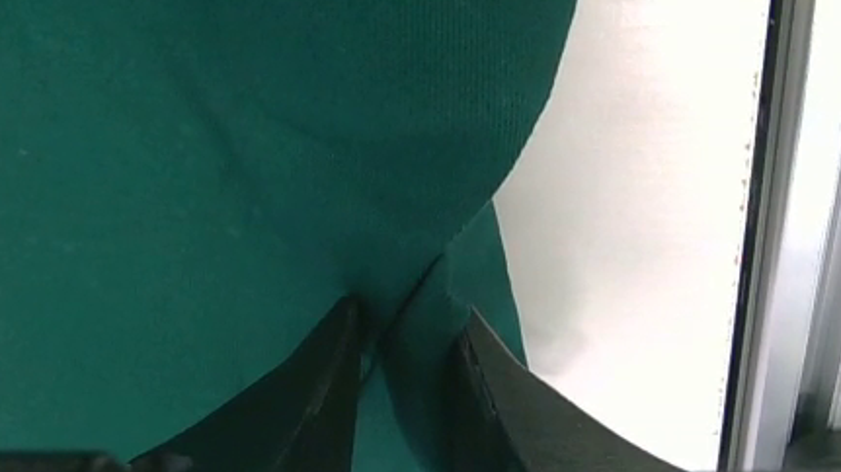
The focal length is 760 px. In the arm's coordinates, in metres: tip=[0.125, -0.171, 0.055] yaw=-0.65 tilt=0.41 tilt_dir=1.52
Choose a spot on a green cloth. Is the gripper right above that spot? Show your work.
Green cloth: pixel (168, 38)
Going straight down, the gripper lands at: (403, 318)
Error right in the image ≈ -0.046 m
Error up in the image ≈ 0.051 m
Image right, in the arm's axes = (cos(yaw), sin(yaw)) = (cos(-0.65), sin(-0.65)) = (0.796, -0.605)
Image up, in the arm's axes = (-sin(yaw), cos(yaw)) = (0.605, 0.796)
Move = error right × image right + error up × image up = -0.046 × (0.796, -0.605) + 0.051 × (0.605, 0.796) = (-0.006, 0.068) m
Target = tip + move = (0.125, -0.171) + (-0.006, 0.068) = (0.119, -0.103) m
Length of the move = √((-0.006)² + 0.068²) = 0.068 m
Lined up (within 0.02 m)? 0.068 ≥ 0.02, so no
